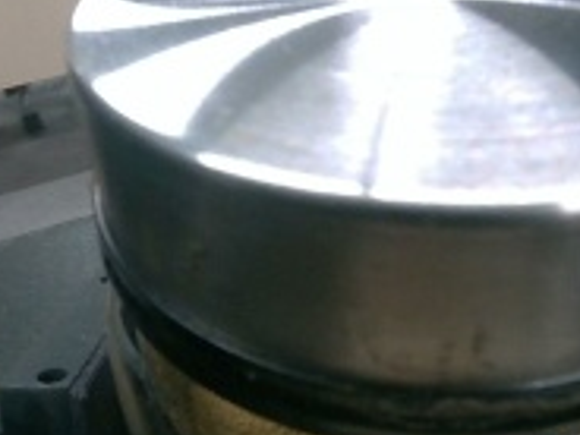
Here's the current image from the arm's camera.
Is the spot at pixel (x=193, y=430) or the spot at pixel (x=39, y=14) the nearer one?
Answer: the spot at pixel (x=193, y=430)
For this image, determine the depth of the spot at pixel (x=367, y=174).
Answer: 48 mm
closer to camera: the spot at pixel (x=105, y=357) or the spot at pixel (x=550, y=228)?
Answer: the spot at pixel (x=550, y=228)
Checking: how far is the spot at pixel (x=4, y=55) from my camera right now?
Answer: 1576 mm
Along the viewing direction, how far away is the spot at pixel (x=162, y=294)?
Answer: 60 mm
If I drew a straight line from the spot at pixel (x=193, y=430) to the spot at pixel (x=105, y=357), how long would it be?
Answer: 18 mm
